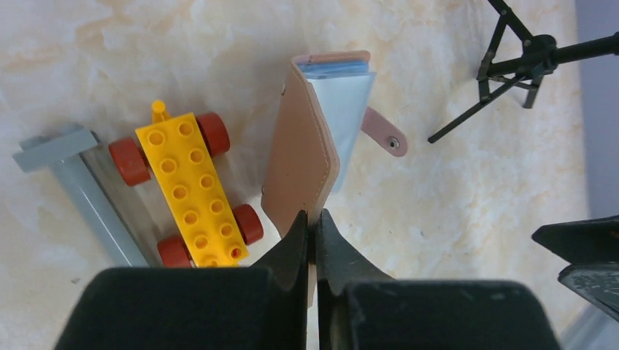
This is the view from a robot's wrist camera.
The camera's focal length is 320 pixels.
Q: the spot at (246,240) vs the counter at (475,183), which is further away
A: the counter at (475,183)
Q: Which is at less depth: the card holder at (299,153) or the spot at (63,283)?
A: the card holder at (299,153)
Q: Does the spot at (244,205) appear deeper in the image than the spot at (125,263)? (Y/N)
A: Y
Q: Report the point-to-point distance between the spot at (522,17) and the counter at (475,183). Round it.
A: 0.22 meters
